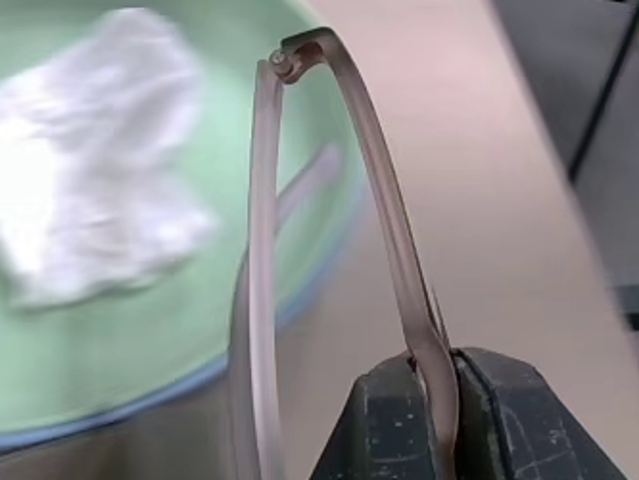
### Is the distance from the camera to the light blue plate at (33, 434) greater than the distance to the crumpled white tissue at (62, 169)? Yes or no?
No

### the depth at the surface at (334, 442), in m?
0.077 m

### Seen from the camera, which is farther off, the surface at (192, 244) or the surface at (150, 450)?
The surface at (192, 244)

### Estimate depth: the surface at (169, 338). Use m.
0.185 m

